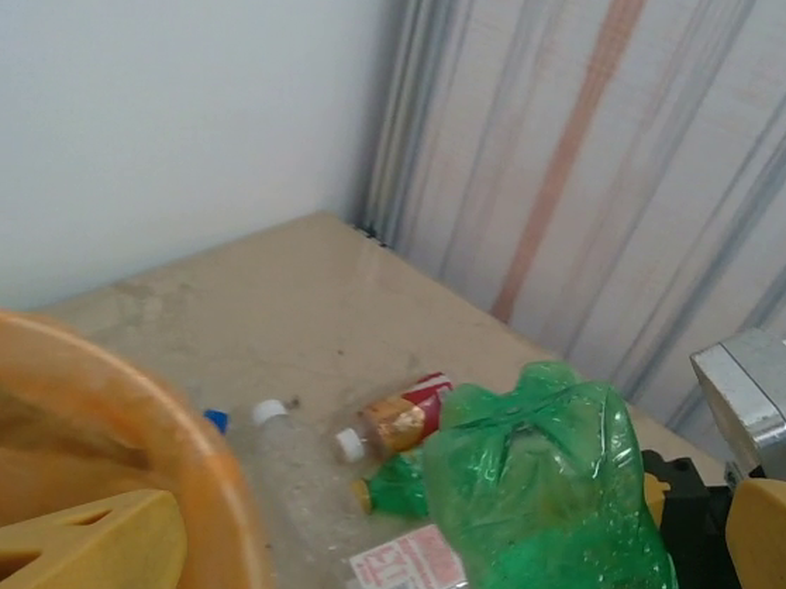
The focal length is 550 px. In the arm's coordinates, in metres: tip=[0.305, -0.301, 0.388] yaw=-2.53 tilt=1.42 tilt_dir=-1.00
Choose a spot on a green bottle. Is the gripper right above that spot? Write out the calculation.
Green bottle: at (550, 509)
Going straight down, the gripper lands: below the picture
Gap right in the picture ≈ 0.036 m
Gap up in the picture ≈ 0.029 m
Picture right, in the arm's axes = (cos(yaw), sin(yaw)) = (cos(-2.53), sin(-2.53)) = (-0.819, -0.574)
Picture up, in the arm's axes = (-sin(yaw), cos(yaw)) = (0.574, -0.819)
Move = gap right * picture right + gap up * picture up = 0.036 * (-0.819, -0.574) + 0.029 * (0.574, -0.819) = (-0.013, -0.044) m
New position = tip + move = (0.305, -0.301) + (-0.013, -0.044) = (0.292, -0.345) m
Length of the move = sqrt((-0.013)^2 + (-0.044)^2) = 0.046 m
Lined up (within 0.02 m)? 0.046 >= 0.02, so no
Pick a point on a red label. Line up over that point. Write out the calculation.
Red label: at (410, 572)
Going straight down, the gripper lands: below the picture
Gap right in the picture ≈ 0.056 m
Gap up in the picture ≈ 0.166 m
Picture right, in the arm's axes = (cos(yaw), sin(yaw)) = (cos(-2.53), sin(-2.53)) = (-0.819, -0.574)
Picture up, in the arm's axes = (-sin(yaw), cos(yaw)) = (0.574, -0.819)
Move = gap right * picture right + gap up * picture up = 0.056 * (-0.819, -0.574) + 0.166 * (0.574, -0.819) = (0.049, -0.168) m
New position = tip + move = (0.305, -0.301) + (0.049, -0.168) = (0.354, -0.469) m
Length of the move = sqrt(0.049^2 + (-0.168)^2) = 0.175 m
Already lined up (within 0.02 m)? 0.175 >= 0.02, so no
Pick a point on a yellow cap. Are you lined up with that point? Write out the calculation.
Yellow cap: at (362, 496)
Going straight down, the gripper lands: below the picture
Gap right in the picture ≈ 0.011 m
Gap up in the picture ≈ 0.237 m
Picture right, in the arm's axes = (cos(yaw), sin(yaw)) = (cos(-2.53), sin(-2.53)) = (-0.819, -0.574)
Picture up, in the arm's axes = (-sin(yaw), cos(yaw)) = (0.574, -0.819)
Move = gap right * picture right + gap up * picture up = 0.011 * (-0.819, -0.574) + 0.237 * (0.574, -0.819) = (0.127, -0.200) m
New position = tip + move = (0.305, -0.301) + (0.127, -0.200) = (0.432, -0.501) m
Length of the move = sqrt(0.127^2 + (-0.200)^2) = 0.237 m
Lined up (within 0.02 m)? 0.237 >= 0.02, so no
